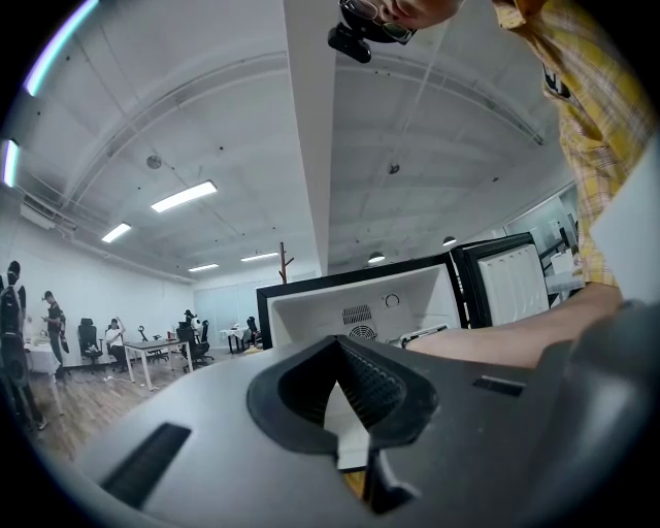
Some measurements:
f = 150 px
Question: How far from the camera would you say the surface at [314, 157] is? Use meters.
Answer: 0.965

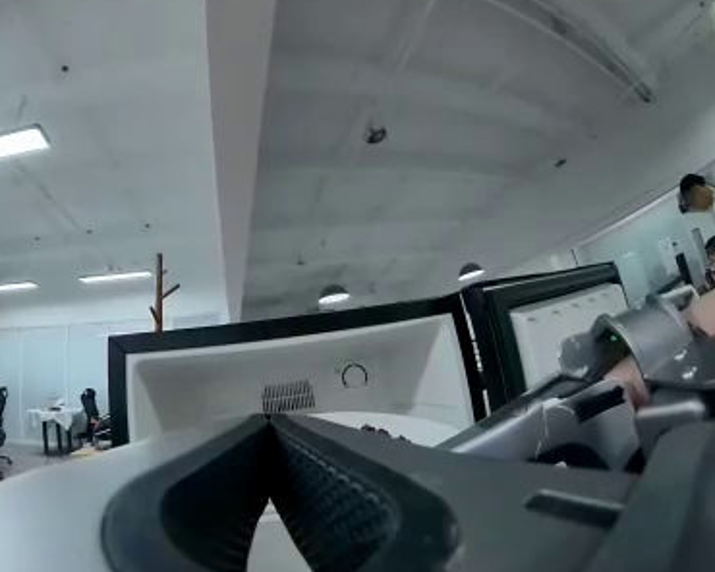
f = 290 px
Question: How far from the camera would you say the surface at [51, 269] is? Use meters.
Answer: 3.314

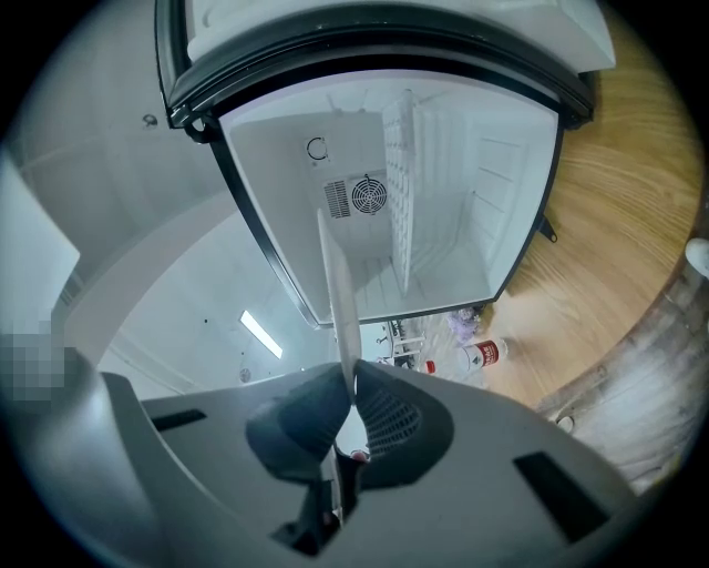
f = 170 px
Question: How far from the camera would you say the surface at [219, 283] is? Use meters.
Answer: 2.392

